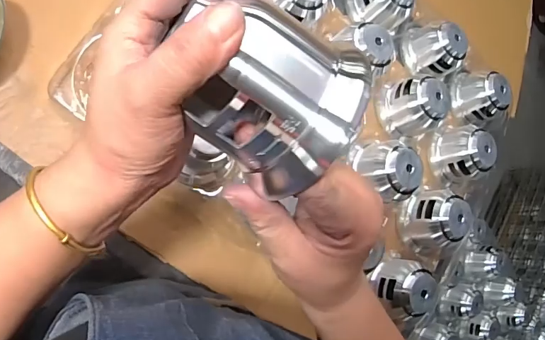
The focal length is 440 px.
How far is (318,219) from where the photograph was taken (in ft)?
0.708

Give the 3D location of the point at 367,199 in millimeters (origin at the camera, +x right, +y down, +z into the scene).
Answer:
(50, 15, 224)

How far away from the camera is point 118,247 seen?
47.4 cm

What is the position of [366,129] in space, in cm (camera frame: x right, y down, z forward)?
(13.2, -5.3, 59.5)

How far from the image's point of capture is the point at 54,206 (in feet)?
0.654

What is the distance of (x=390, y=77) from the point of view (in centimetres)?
60.6

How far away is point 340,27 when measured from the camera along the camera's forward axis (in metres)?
0.574

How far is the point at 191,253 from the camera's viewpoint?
48.4 cm

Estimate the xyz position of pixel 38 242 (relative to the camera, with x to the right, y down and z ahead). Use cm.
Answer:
(-12.1, 4.0, 20.4)

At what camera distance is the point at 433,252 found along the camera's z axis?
620mm

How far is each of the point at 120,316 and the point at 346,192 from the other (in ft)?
0.434

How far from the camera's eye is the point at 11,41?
0.441m

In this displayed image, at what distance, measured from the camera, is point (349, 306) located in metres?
0.261
